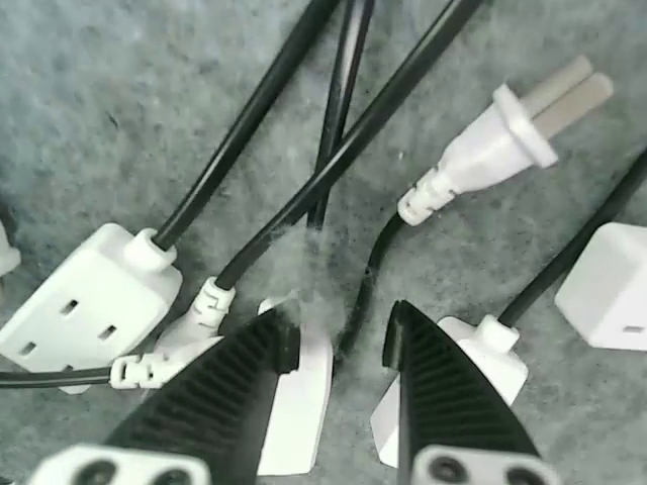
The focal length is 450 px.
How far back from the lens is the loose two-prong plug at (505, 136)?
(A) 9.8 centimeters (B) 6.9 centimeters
A
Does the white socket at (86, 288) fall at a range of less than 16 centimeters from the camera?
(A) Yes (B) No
A
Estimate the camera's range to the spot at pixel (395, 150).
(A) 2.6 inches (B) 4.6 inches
B
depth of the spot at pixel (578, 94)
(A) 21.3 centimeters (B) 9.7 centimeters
B
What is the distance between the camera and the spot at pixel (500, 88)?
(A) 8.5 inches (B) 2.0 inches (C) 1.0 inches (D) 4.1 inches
D
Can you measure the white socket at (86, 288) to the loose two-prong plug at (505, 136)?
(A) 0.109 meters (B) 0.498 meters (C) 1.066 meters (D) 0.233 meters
A
